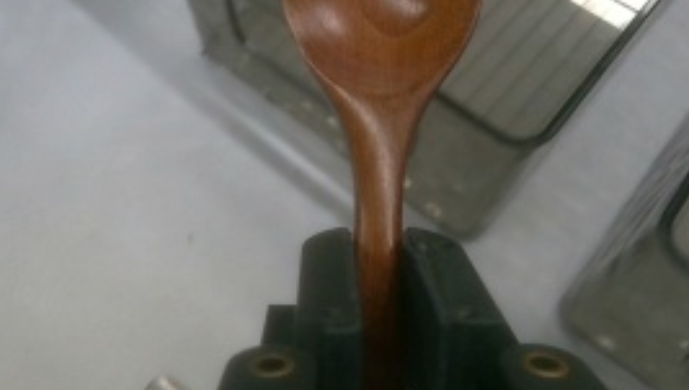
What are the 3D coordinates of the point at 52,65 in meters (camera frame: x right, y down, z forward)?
(-0.133, -0.059, 0.255)

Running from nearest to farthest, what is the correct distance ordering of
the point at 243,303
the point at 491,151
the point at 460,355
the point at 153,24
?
the point at 460,355 < the point at 491,151 < the point at 243,303 < the point at 153,24

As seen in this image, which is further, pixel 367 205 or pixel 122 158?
pixel 122 158

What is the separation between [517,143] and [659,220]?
0.040m

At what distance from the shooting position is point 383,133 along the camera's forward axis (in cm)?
8.8

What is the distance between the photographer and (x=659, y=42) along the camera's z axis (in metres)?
0.265

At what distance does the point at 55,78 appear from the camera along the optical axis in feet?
0.828

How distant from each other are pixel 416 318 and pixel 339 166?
0.506 ft

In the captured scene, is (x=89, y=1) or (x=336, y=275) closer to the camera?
(x=336, y=275)

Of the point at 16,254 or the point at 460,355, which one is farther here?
the point at 16,254

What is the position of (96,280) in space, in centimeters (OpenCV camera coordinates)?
(-9.6, 3.3, 21.2)

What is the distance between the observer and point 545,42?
0.858ft

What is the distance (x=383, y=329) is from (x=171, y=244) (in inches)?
5.93

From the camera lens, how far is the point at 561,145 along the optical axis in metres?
0.241

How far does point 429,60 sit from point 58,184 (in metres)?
0.194

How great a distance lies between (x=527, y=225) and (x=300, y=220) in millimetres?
90

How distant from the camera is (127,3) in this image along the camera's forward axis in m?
0.271

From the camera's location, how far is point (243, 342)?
20.3 cm

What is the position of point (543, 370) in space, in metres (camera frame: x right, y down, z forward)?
(0.024, 0.022, 0.068)

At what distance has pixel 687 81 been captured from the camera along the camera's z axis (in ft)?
0.841

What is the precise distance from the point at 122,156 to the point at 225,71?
0.059 meters

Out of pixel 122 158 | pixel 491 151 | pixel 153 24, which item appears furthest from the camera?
pixel 153 24

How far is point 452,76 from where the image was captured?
25.3 cm
